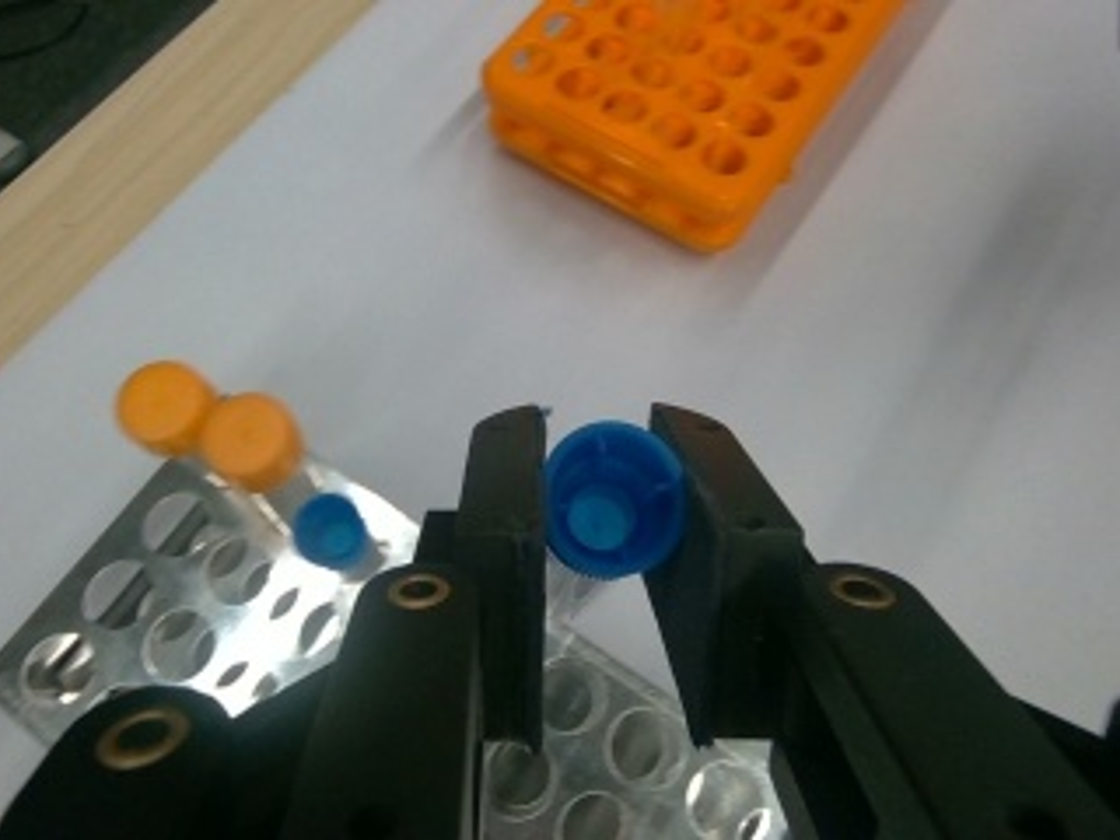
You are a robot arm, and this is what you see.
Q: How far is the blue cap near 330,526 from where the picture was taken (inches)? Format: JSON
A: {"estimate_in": 6.4}
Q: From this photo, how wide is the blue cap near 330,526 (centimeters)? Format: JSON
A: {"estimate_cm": 1.4}
